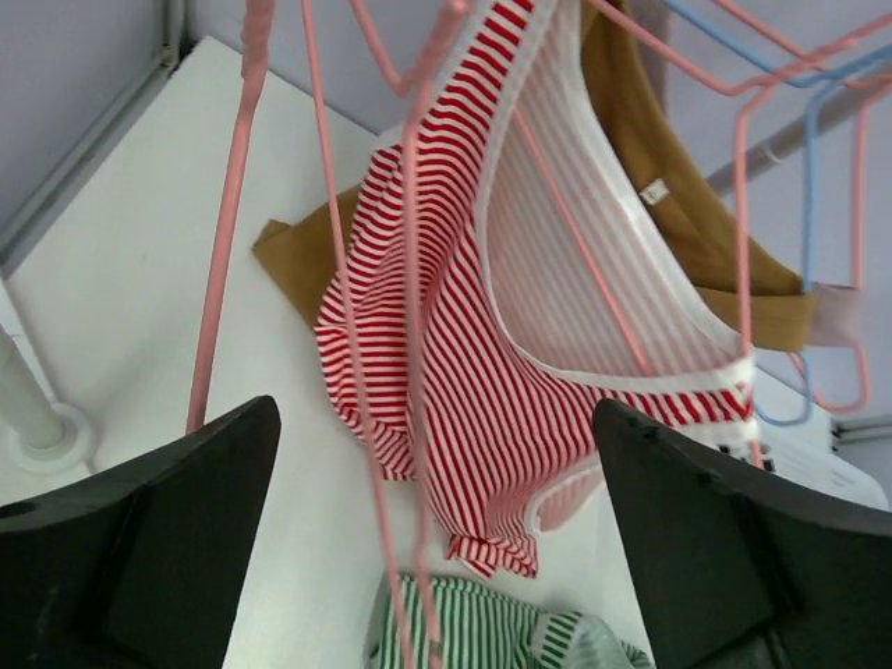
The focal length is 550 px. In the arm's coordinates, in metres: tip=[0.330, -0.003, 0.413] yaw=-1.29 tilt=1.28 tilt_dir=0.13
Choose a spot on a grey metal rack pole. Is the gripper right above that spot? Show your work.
Grey metal rack pole: at (843, 105)
Going straight down, the gripper lands at: (242, 507)
Gap right in the picture ≈ 0.290 m
Gap up in the picture ≈ 0.242 m
Picture right, in the arm's axes = (cos(yaw), sin(yaw)) = (cos(-1.29), sin(-1.29)) = (0.277, -0.961)
Picture up, in the arm's axes = (-sin(yaw), cos(yaw)) = (0.961, 0.277)
Move = gap right × picture right + gap up × picture up = 0.290 × (0.277, -0.961) + 0.242 × (0.961, 0.277) = (0.313, -0.212) m
New position = tip + move = (0.330, -0.003) + (0.313, -0.212) = (0.643, -0.215) m
Distance to move = √(0.313² + (-0.212)²) = 0.378 m
Lined up (within 0.02 m)? 0.378 ≥ 0.02, so no
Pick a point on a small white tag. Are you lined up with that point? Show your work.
Small white tag: at (655, 191)
Going straight down, the gripper lands at: (242, 507)
Gap right in the picture ≈ 0.196 m
Gap up in the picture ≈ 0.194 m
Picture right, in the arm's axes = (cos(yaw), sin(yaw)) = (cos(-1.29), sin(-1.29)) = (0.277, -0.961)
Picture up, in the arm's axes = (-sin(yaw), cos(yaw)) = (0.961, 0.277)
Move = gap right × picture right + gap up × picture up = 0.196 × (0.277, -0.961) + 0.194 × (0.961, 0.277) = (0.241, -0.135) m
New position = tip + move = (0.330, -0.003) + (0.241, -0.135) = (0.571, -0.138) m
Distance to move = √(0.241² + (-0.135)²) = 0.276 m
Lined up (within 0.02 m)? 0.276 ≥ 0.02, so no
